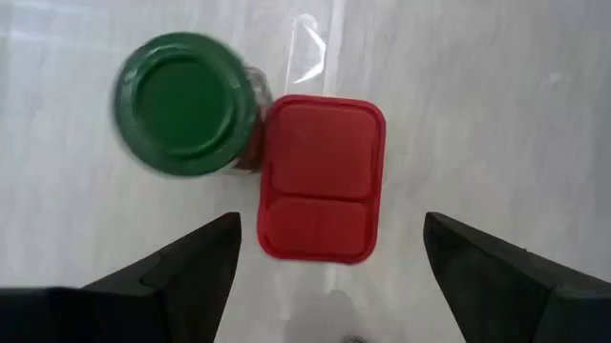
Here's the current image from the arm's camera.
The estimated width of the red-capped tin is 47 millimeters.
The distance of the green-capped jar seen at (186, 103) from the red-capped tin seen at (322, 178) is about 55 millimeters.
In this photo, of the green-capped jar and the red-capped tin, the more distant one is the red-capped tin.
